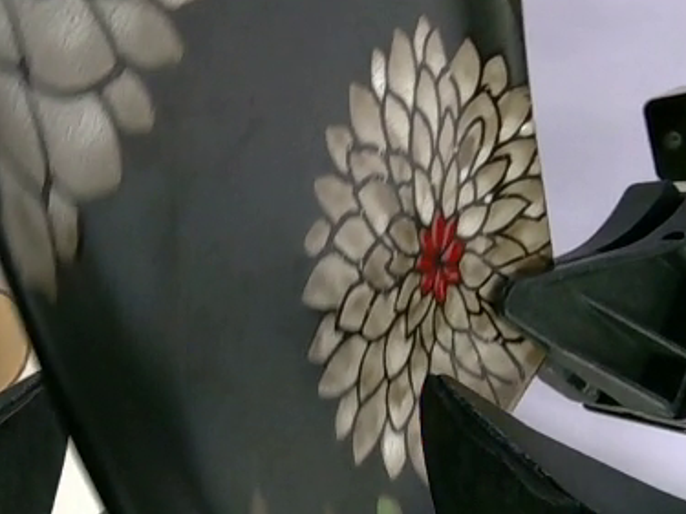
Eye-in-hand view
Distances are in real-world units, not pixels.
the spot at pixel (214, 370) ↔ the spot at pixel (637, 300) distance: 0.19 m.
the spot at pixel (214, 370) depth estimate: 0.14 m.
measured depth of the spot at pixel (637, 300): 0.27 m.
measured distance the spot at pixel (418, 333) to the spot at pixel (659, 337): 0.11 m.
point-to-point distance the spot at pixel (666, 37)–the spot at pixel (139, 443): 0.58 m.
lens-to-spot at pixel (418, 333) distance: 0.22 m.
the spot at pixel (659, 337) depth: 0.27 m.
range to the spot at pixel (430, 311): 0.22 m.
